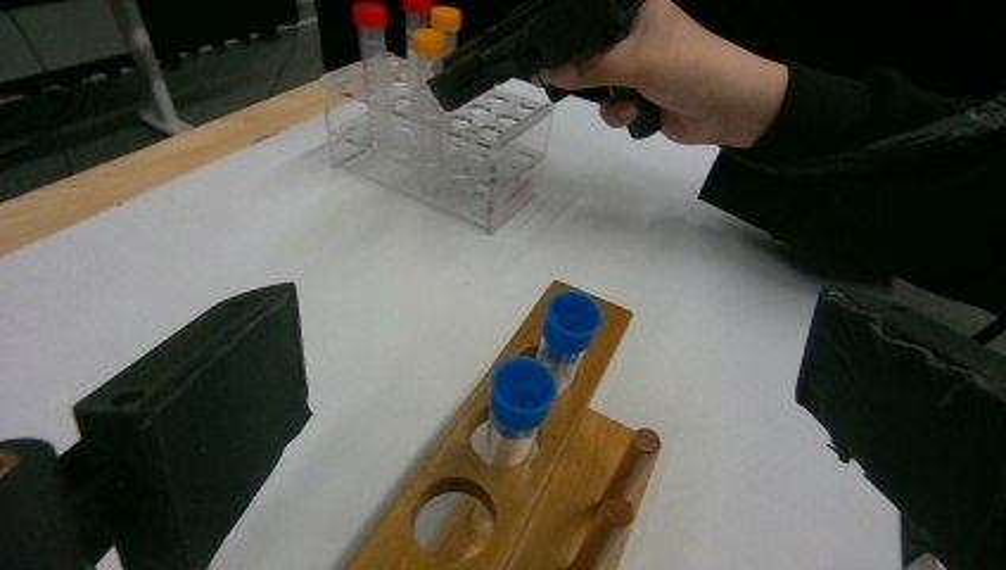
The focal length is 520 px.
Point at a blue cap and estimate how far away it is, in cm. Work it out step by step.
Position in the image: (523, 397)
Opposite edges: (524, 357), (524, 431)
Size in pixels = 431 - 357 = 74 px
Physical size ~ 1.8 cm
Depth = focal length * physical size / size in pixels = 520 * 1.8 / 74 = 12.6 cm
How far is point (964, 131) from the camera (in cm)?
27.9
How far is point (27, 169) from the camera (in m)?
1.45
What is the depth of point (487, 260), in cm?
35.4
